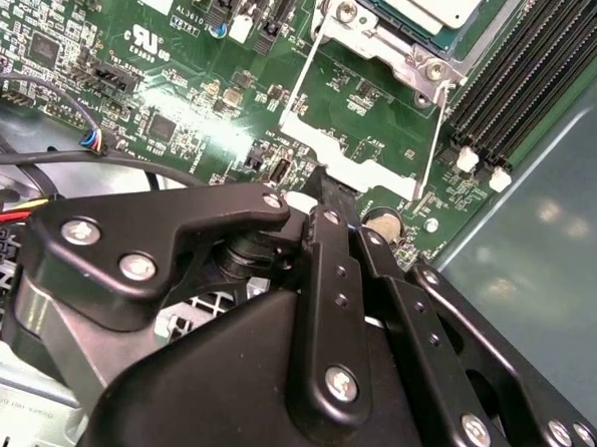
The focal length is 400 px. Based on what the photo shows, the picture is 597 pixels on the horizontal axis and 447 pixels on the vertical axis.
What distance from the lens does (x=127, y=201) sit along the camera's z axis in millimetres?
83

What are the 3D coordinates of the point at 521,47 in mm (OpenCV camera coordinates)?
(98, -77, 170)

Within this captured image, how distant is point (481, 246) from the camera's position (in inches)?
8.02

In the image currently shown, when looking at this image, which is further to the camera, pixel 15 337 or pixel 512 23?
pixel 512 23

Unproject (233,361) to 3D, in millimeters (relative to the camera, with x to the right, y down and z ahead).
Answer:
(-11, 23, 67)

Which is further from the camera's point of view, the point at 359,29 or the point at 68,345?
the point at 359,29

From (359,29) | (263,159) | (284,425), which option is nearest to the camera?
(284,425)

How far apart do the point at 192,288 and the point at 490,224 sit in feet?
0.537

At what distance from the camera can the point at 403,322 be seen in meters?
0.090

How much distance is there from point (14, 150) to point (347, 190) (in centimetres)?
15.8

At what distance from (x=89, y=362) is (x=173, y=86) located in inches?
5.80

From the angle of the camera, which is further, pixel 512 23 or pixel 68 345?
pixel 512 23

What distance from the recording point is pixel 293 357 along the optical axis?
71 mm

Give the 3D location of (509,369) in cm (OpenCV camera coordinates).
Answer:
(5.1, 3.6, 9.7)

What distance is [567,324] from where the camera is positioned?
0.180 metres

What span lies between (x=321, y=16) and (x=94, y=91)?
0.109 metres

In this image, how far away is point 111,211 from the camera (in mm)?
78

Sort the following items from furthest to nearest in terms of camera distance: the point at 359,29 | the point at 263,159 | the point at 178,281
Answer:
the point at 263,159 > the point at 359,29 > the point at 178,281

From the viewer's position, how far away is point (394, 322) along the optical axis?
0.306ft

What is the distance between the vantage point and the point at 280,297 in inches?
3.44

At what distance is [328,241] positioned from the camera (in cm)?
11.1

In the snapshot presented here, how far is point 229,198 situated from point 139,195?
24 millimetres

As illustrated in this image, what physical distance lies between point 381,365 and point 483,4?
156 mm
